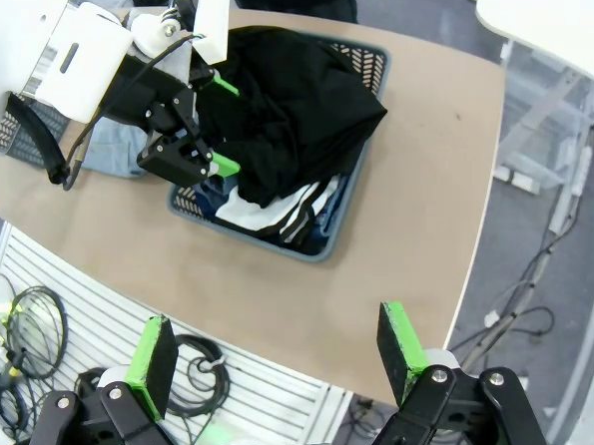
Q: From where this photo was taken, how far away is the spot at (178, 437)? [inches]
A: 25.1
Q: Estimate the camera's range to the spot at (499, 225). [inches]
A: 52.2
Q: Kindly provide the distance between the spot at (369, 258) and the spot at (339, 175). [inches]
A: 6.1
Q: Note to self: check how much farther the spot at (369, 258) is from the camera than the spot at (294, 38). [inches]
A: 5.3
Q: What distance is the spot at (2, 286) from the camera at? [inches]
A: 29.7
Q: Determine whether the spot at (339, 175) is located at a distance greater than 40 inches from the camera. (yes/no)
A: No.
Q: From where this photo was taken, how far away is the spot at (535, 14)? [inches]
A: 22.1
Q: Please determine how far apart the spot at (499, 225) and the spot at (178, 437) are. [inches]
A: 53.0
